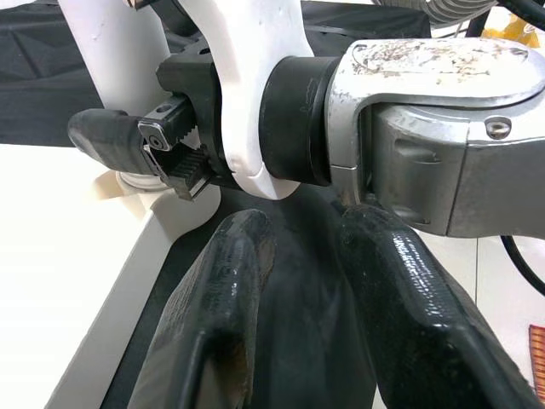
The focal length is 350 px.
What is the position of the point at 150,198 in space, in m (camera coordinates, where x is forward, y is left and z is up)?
(0.174, 0.062, 0.002)

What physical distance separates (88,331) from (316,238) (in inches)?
4.55

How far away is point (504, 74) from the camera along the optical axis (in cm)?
8.5

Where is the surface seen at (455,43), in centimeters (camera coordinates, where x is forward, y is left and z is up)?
(9.5, -4.9, 4.4)

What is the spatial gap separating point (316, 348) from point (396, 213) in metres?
0.079

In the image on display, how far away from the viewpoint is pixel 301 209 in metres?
0.208

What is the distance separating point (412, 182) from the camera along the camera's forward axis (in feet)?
0.324

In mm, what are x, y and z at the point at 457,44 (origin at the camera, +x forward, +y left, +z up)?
(94, -49, 43)

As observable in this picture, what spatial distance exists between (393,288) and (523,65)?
68 millimetres

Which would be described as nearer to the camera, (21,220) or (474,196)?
(474,196)

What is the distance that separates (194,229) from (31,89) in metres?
0.232

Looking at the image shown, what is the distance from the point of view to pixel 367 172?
10.9 centimetres

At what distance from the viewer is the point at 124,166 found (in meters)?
0.148

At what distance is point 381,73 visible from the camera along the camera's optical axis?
0.312ft

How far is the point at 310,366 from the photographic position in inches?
5.91

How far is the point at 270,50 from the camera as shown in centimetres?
10.8

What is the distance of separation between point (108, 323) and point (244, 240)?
101mm

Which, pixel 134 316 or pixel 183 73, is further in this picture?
pixel 134 316

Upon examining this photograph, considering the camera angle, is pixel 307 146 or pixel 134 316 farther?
pixel 134 316

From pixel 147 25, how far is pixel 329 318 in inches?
5.96

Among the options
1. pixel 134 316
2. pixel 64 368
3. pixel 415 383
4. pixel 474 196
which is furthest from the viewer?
pixel 134 316

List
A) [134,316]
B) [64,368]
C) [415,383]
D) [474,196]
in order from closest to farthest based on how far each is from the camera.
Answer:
1. [415,383]
2. [474,196]
3. [64,368]
4. [134,316]

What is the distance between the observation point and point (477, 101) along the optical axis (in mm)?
84
